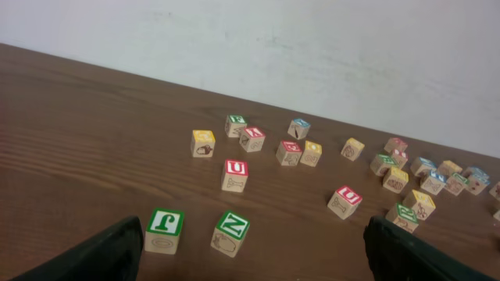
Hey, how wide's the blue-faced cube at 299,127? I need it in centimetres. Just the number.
3.9
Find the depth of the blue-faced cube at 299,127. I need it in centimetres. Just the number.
50.4
